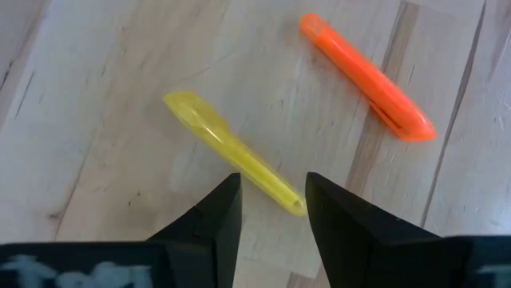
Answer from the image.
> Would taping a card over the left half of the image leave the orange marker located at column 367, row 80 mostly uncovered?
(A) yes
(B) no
A
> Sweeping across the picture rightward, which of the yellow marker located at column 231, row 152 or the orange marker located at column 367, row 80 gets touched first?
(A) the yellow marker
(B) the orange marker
A
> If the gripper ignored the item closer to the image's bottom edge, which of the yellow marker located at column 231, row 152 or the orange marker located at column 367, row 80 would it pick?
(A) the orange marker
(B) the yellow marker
A
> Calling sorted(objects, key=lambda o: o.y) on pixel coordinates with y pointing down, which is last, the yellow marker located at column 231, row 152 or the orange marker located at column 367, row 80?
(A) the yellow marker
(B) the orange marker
A
